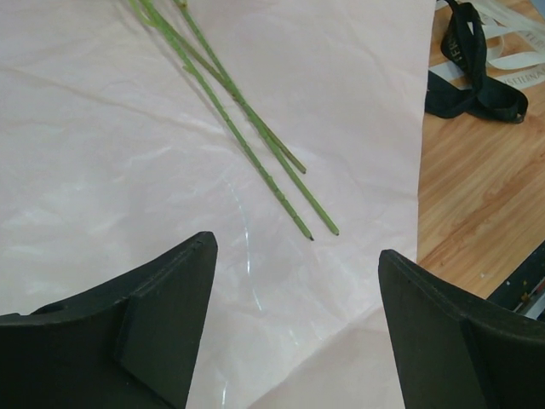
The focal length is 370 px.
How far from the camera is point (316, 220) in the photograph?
0.33 m

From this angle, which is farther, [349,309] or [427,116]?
[427,116]

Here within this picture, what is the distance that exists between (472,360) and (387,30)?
1.337ft

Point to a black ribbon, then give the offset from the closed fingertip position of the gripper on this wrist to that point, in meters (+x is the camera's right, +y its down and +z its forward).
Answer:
(474, 81), offset (0.223, -0.160, 0.256)

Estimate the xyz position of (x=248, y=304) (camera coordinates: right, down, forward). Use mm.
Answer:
(-19, 79, 290)

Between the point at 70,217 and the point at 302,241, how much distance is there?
18.1 cm

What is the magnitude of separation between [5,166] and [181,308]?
9.69 inches

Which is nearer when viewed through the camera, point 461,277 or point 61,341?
point 61,341

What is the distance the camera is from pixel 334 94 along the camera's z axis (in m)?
0.36

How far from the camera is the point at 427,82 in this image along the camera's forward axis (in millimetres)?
396

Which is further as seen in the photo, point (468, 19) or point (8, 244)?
point (468, 19)

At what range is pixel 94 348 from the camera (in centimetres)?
6.6

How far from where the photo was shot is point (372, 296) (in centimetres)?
31.4

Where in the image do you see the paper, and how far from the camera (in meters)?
(54, 153), 0.291 meters

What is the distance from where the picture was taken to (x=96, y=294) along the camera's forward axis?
94 mm

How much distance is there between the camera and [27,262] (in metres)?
0.27

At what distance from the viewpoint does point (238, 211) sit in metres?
0.31

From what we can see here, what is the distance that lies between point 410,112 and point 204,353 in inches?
12.03

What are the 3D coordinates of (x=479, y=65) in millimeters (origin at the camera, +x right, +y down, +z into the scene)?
(234, -157, 401)
